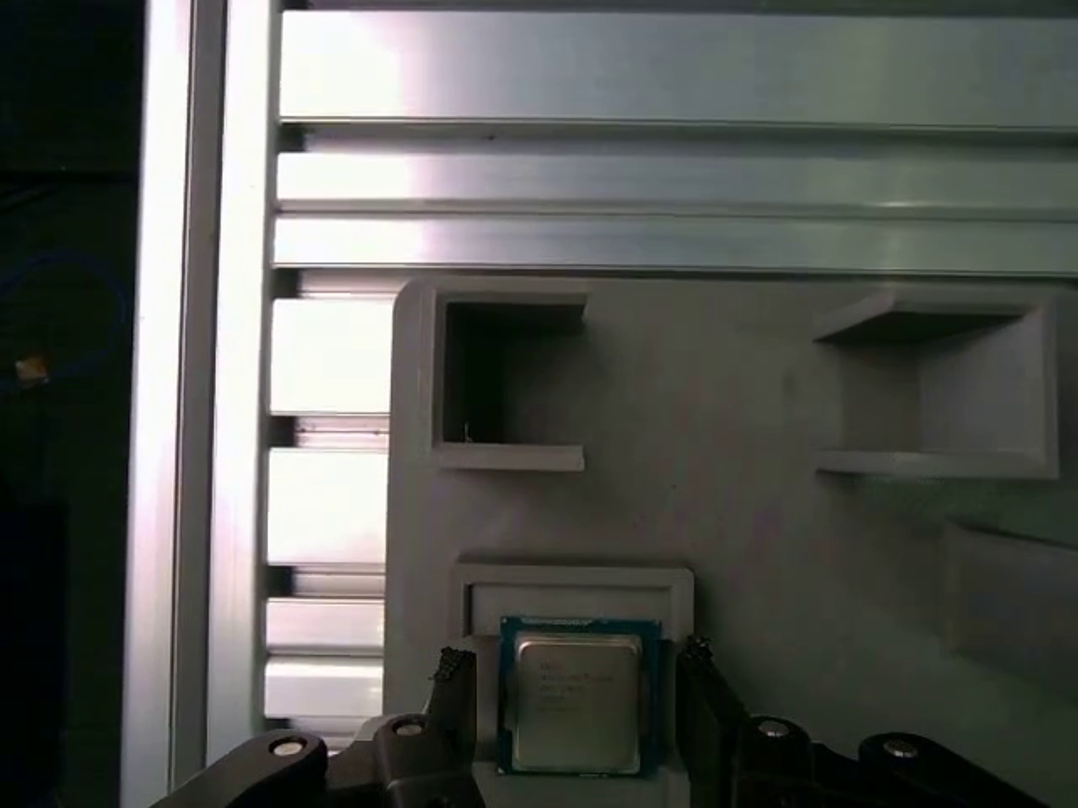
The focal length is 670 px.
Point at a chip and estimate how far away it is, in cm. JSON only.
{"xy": [578, 702], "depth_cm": 15.3}
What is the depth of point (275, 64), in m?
0.18
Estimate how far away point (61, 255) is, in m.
1.04
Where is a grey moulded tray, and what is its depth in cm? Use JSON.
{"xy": [945, 371], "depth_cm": 15.6}
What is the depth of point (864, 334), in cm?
15.8
